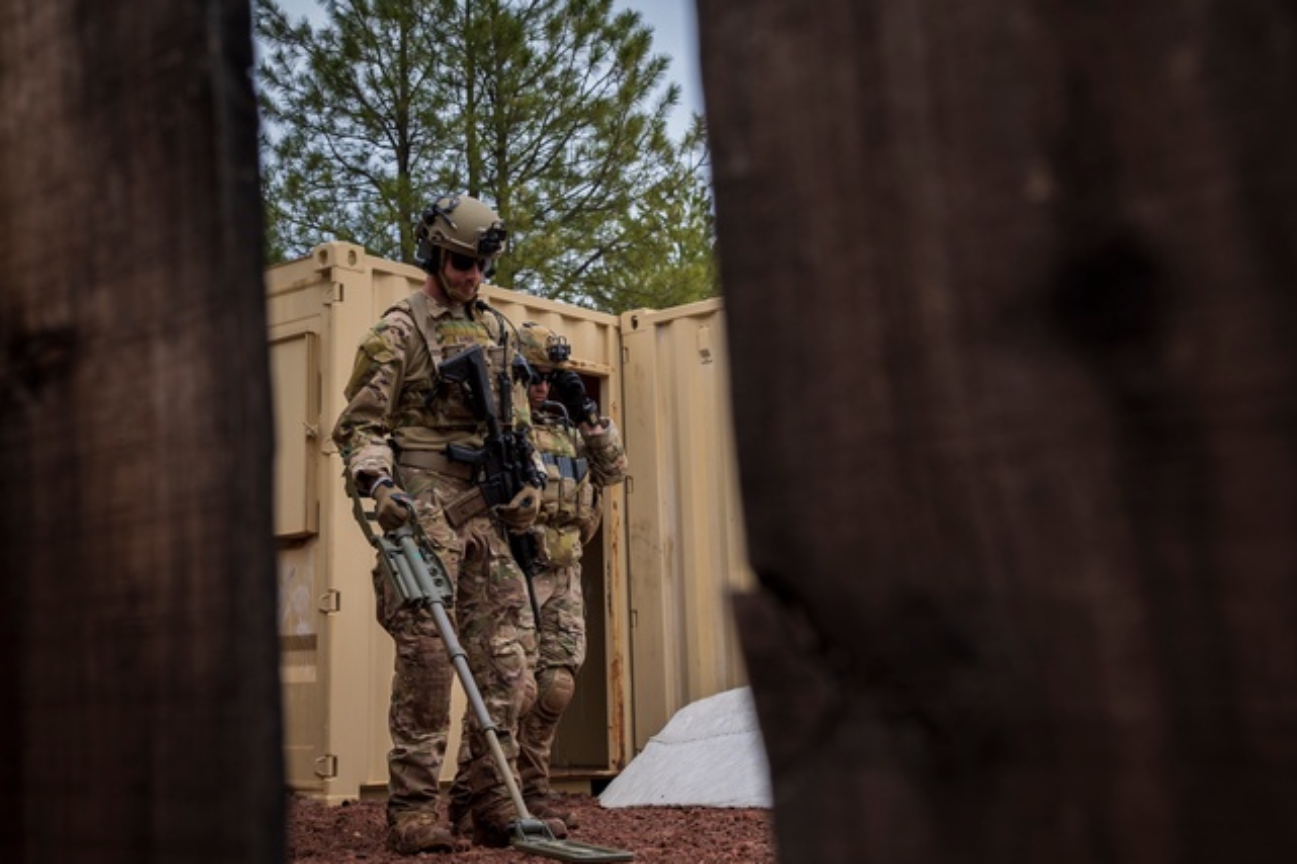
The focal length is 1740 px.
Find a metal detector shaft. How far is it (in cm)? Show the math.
Location: (436, 601)
Edges: (355, 488), (569, 860)
Size in the image = sqrt((569 - 355)^2 + (860 - 488)^2) = 429 px
Real size ≈ 113.3 cm
Depth = focal length * real size / size in the image = 1740 * 113.3 / 429 = 459.5 cm
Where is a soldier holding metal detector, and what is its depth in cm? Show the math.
Location: (448, 531)
Edges: (436, 203), (454, 846)
Size in the image = sqrt((454 - 436)^2 + (846 - 203)^2) = 643 px
Real size ≈ 182.7 cm
Depth = focal length * real size / size in the image = 1740 * 182.7 / 643 = 494.4 cm
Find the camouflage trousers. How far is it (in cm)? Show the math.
Location: (434, 672)
Edges: (434, 814), (462, 482)
Size in the image = sqrt((462 - 434)^2 + (814 - 482)^2) = 333 px
Real size ≈ 93.5 cm
Depth = focal length * real size / size in the image = 1740 * 93.5 / 333 = 488.6 cm
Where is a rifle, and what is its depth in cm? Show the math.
Location: (498, 448)
Edges: (466, 351), (539, 610)
Size in the image = sqrt((539 - 466)^2 + (610 - 351)^2) = 269 px
Real size ≈ 77.1 cm
Depth = focal length * real size / size in the image = 1740 * 77.1 / 269 = 498.7 cm
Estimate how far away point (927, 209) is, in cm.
151.3
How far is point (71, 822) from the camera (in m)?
1.702
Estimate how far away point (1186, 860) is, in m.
1.454
